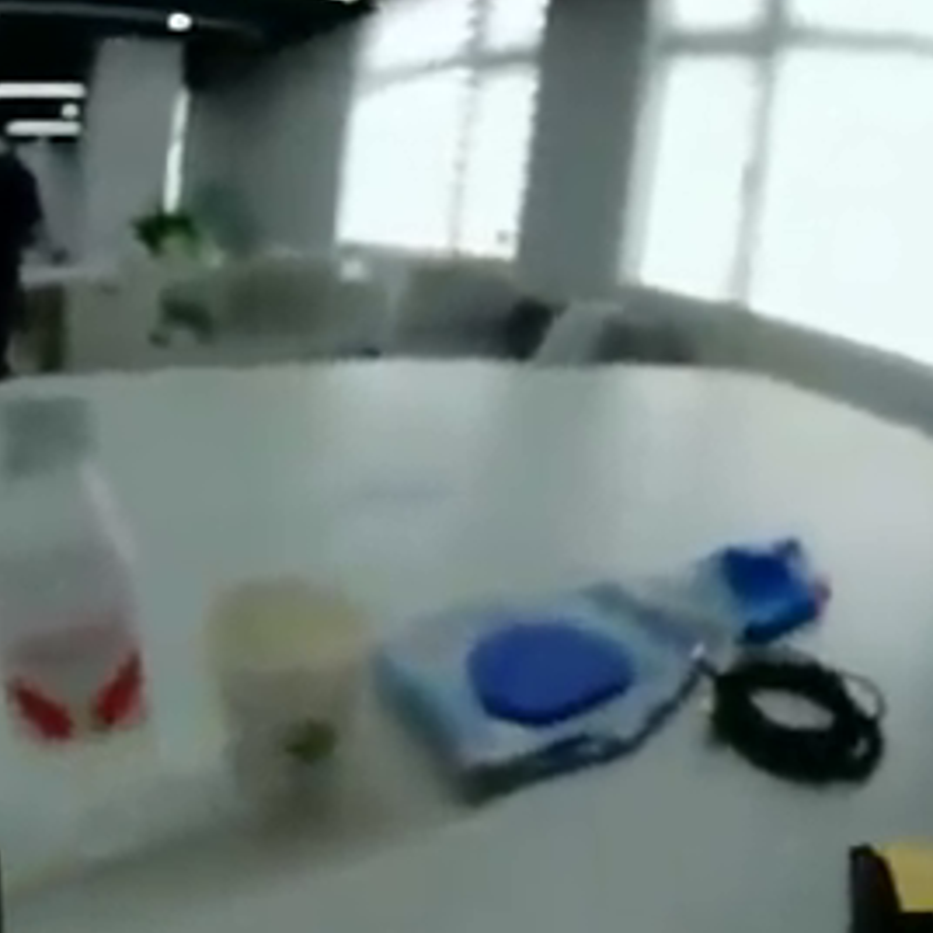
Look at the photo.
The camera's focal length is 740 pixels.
Would you mind estimating how wide the paper cup is? Report lengths in mm. Roughly is fine.
53

The length of the paper cup is what? Report lengths in mm. Roughly is fine.
91

Compute the depth of the blue disc in camera coordinates. Report lengths in mm. Roughly is fine.
399

